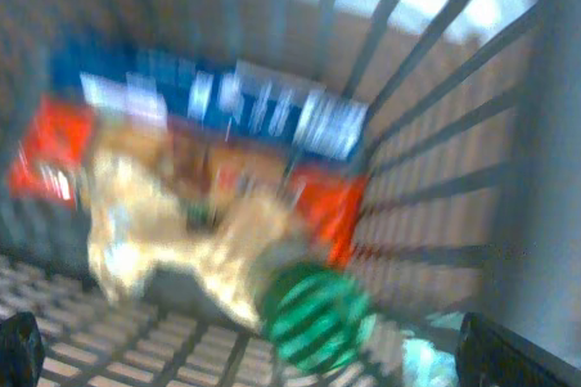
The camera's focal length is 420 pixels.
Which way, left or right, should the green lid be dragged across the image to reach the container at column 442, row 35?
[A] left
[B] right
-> B
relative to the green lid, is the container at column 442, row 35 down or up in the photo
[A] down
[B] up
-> B
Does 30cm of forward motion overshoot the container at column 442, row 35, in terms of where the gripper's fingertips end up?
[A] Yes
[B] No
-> A
